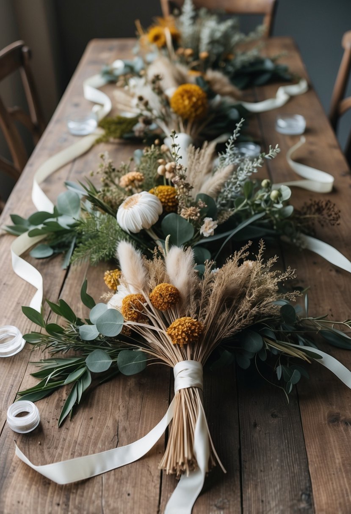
[request] Of the two, the bundle of stems at (191,321) and the small glass jar at (290,124), which is closest to the camera?
[reply] The bundle of stems is nearer.
[request] Which of the bouquet of dried flowers at (171,206) and the white satin ribbon at (45,173) is the camera farther from?
[reply] The white satin ribbon sits farther back.
[request] What's the depth to the curled ribbon at (278,98)? Roughly is fine.
[reply] Close to 187 centimetres.
[request] What's the actual width across the bundle of stems at (191,321)? Roughly is fine.
[reply] roughly 24 centimetres
[request] If I drew a straight line from the small glass jar at (290,124) to the white satin ribbon at (45,173), how long would it be? Roughly is fine.
[reply] Just about 57 centimetres.
